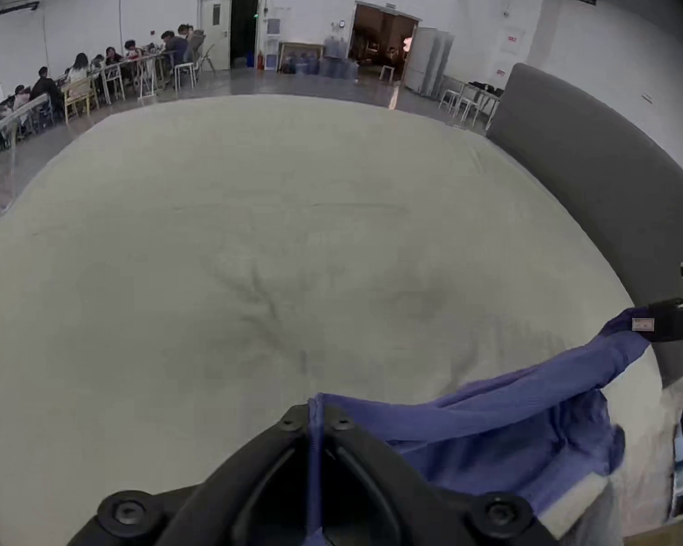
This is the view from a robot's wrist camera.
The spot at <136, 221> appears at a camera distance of 0.33 meters.
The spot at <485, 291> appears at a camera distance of 0.38 meters.
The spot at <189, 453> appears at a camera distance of 0.17 meters.
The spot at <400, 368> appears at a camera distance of 0.27 meters.
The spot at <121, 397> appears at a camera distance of 0.18 meters.
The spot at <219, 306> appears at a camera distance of 0.27 meters.
